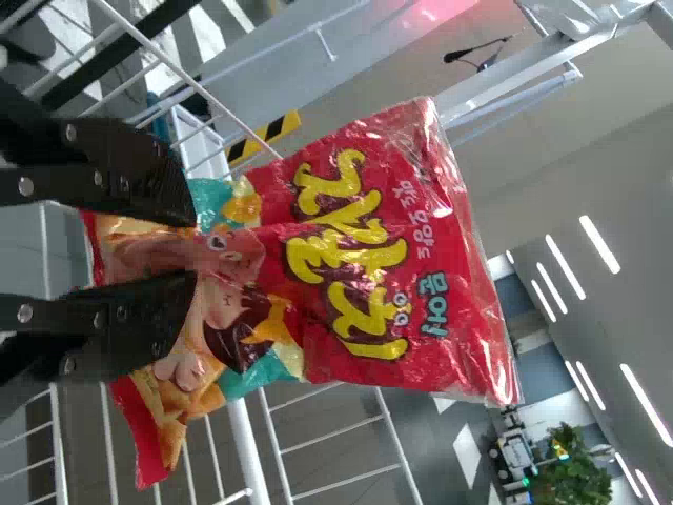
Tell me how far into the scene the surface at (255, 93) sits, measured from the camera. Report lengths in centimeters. Maybe 179.0 centimeters.
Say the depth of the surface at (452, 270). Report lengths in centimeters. Maybe 20.5 centimeters.
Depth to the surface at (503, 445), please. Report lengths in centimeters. Maybe 786.7 centimeters.
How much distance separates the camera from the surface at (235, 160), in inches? It's roughly 66.9 inches from the lens.
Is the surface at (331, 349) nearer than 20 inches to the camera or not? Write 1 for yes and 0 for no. 1
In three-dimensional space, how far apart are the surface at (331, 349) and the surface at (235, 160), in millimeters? Looks like 1600 millimeters.
